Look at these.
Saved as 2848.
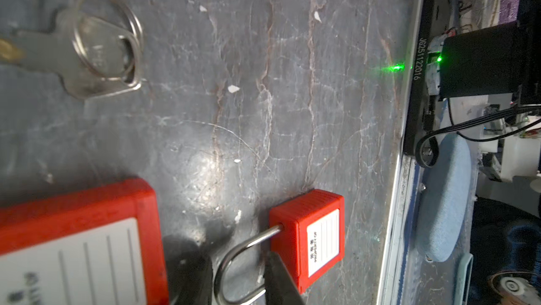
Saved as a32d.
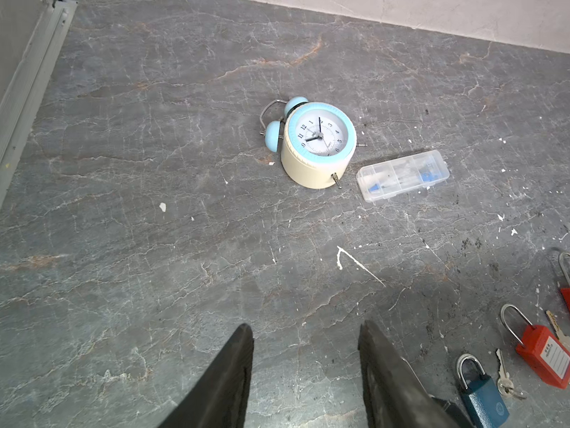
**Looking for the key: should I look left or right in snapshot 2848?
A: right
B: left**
B

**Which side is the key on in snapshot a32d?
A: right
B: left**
A

